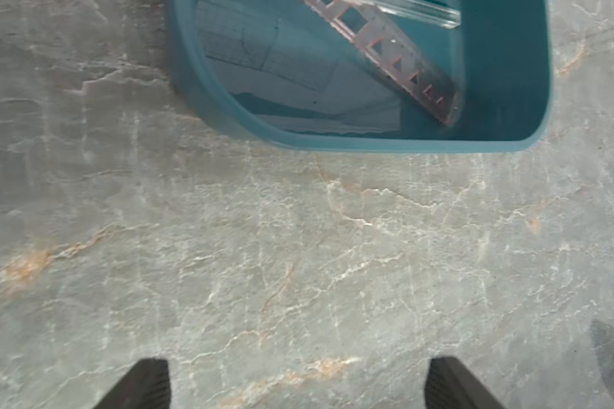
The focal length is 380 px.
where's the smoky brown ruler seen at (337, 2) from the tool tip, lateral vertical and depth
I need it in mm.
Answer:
right 31 millimeters, up 65 millimeters, forward 201 millimeters
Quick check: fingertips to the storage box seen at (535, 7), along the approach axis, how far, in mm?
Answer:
approximately 212 millimeters
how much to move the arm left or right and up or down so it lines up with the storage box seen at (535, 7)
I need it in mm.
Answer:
right 167 millimeters, up 61 millimeters
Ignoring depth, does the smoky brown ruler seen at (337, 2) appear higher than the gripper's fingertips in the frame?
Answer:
yes
